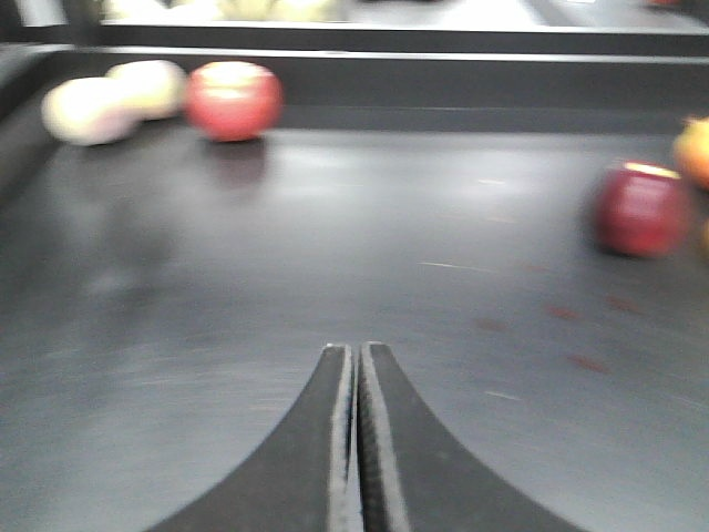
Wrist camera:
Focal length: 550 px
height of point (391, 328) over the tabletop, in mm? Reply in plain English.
Its height is 0 mm.
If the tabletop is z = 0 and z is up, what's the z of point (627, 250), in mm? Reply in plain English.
Its height is 16 mm.
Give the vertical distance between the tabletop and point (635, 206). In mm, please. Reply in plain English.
It's 62 mm up.
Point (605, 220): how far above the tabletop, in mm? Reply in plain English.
It's 42 mm up.
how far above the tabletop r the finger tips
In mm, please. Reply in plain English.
The drop is 225 mm.
